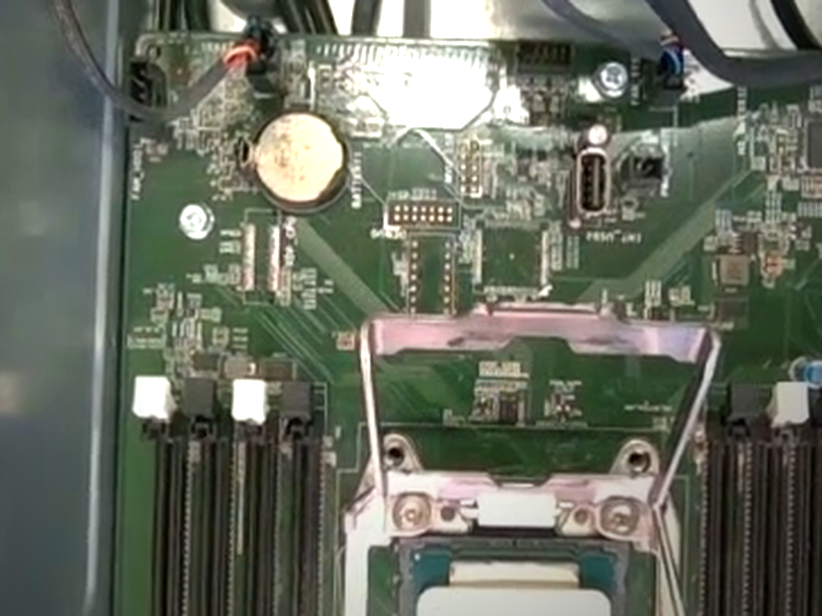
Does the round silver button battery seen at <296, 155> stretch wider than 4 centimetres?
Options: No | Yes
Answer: No
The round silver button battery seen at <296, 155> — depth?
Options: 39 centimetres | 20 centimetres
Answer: 20 centimetres
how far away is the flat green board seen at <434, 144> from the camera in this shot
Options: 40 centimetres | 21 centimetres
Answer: 21 centimetres
